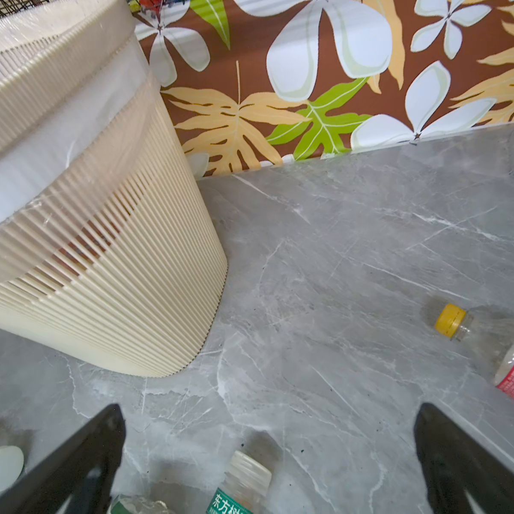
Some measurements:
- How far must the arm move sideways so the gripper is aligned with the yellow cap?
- Right: 18 cm.
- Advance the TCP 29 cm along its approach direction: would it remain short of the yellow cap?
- Nope.
